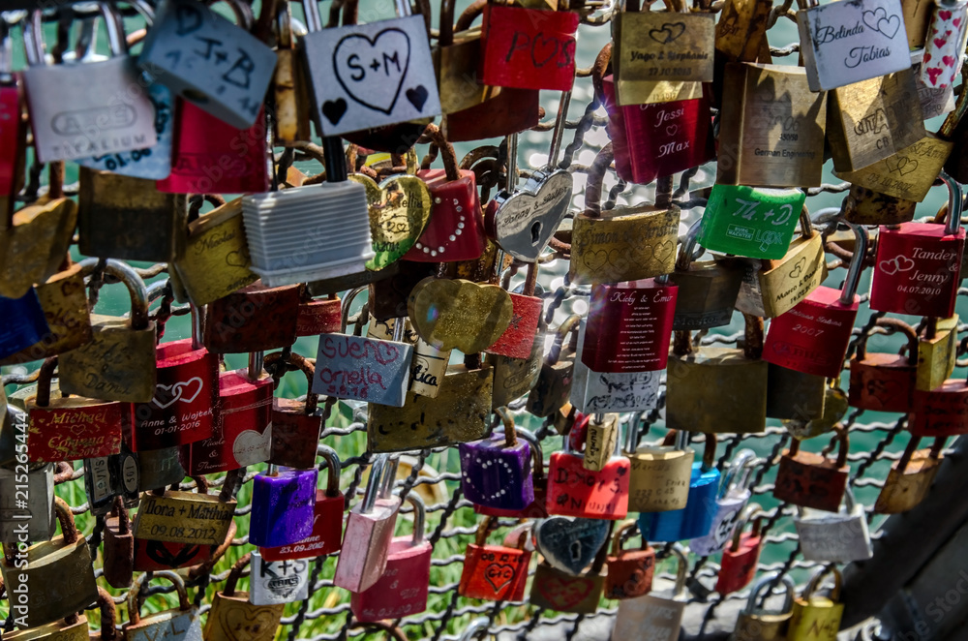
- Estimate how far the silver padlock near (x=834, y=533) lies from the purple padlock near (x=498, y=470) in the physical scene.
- 24.2 cm.
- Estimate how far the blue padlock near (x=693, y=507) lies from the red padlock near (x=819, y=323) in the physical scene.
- 12.8 cm.
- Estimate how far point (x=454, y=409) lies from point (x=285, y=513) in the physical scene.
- 8.9 cm.
